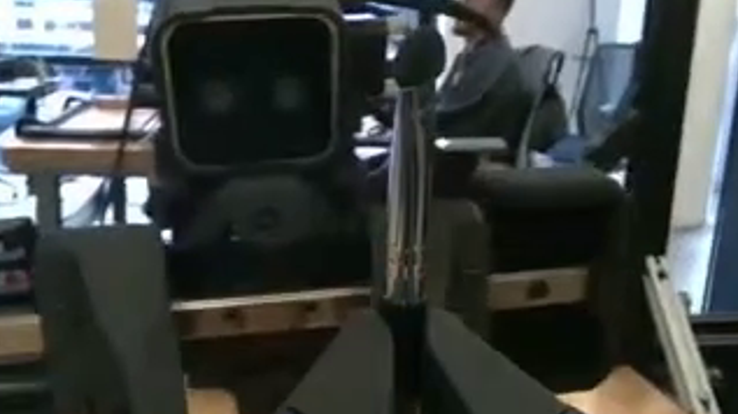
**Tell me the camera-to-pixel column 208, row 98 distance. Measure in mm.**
~185 millimeters

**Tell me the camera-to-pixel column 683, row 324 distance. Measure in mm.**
~665 millimeters

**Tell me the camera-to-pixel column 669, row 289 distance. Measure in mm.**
~680 millimeters

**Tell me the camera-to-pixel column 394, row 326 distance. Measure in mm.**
~101 millimeters

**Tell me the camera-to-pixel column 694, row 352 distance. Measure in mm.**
~651 millimeters

